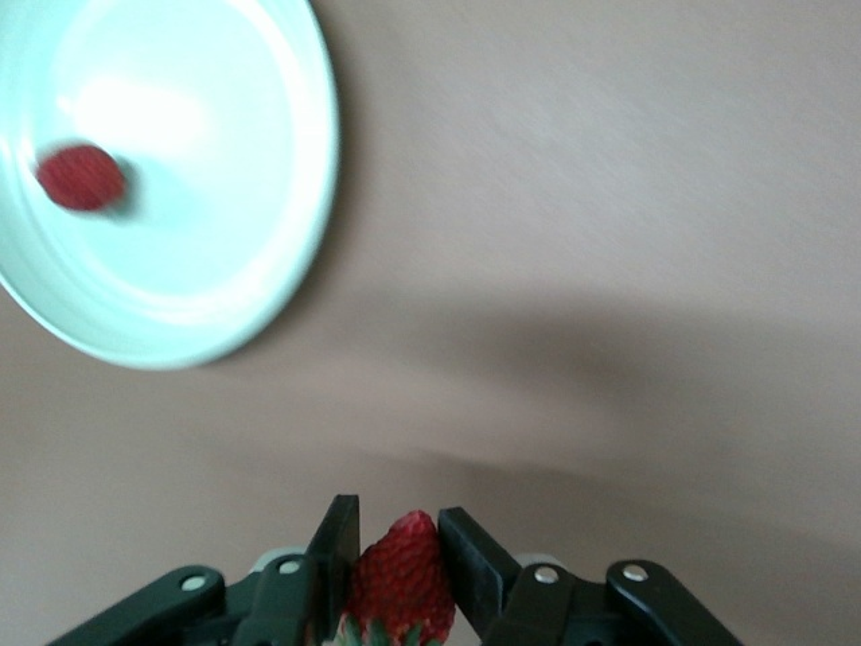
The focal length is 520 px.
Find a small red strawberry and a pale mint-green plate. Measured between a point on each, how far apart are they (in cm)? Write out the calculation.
Small red strawberry: at (398, 604), depth ≈ 12.4 cm
Pale mint-green plate: at (207, 94), depth ≈ 22.5 cm
Offset in the image plane ≈ 19.0 cm
Depth offset = 22.5 - 12.4 = 10.1 cm
Straight-line distance = √(offset in the image plane² + depth offset²) = √(19.0² + 10.1²) = 21.5 cm
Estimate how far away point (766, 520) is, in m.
0.197
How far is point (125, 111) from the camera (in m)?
0.236
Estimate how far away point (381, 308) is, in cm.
22.4
